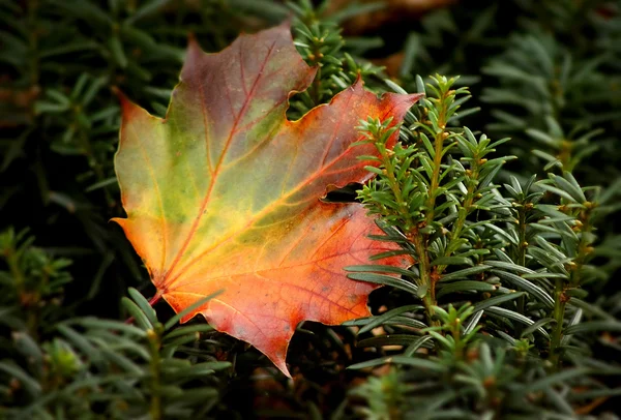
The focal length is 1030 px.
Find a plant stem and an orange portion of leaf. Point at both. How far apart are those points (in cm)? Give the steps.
Plant stem: pixel (437, 159), depth ≈ 34.3 cm
Orange portion of leaf: pixel (252, 192), depth ≈ 38.4 cm
Difference in the image plane ≈ 6.5 cm
Depth difference = 38.4 − 34.3 = 4.1 cm
Distance = √(difference in the image plane² + depth difference²) = √(6.5² + 4.1²) = 7.7 cm
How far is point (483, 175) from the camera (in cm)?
34.7
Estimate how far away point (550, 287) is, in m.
0.352
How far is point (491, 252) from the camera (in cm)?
36.5
